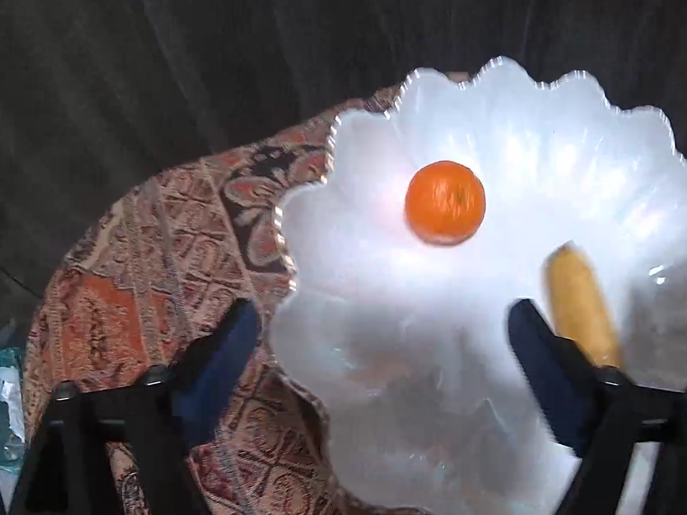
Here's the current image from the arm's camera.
Operator: Of the banana or the orange at column 445, row 202, which one would someone be wrong to call the one on the right in this photo?
Robot: the orange
Operator: To widen the gap between the orange at column 445, row 202 and the banana by nudging only the banana, which side of the banana do you touch, left or right, in the camera's view?
Robot: left
Operator: Turning the camera which way, left or right, would fail to move the white scalloped bowl at column 648, row 160 toward the centre of the frame?
Robot: left
Operator: For someone behind the camera facing the same way, is the patterned cloth at column 165, row 230 on their right-hand side?
Robot: no
